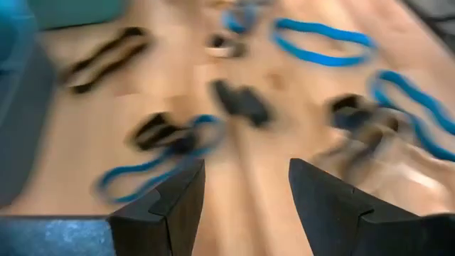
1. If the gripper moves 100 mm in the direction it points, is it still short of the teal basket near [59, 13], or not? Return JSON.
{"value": true}
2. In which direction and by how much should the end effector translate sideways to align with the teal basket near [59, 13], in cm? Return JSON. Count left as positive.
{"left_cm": 28.9}
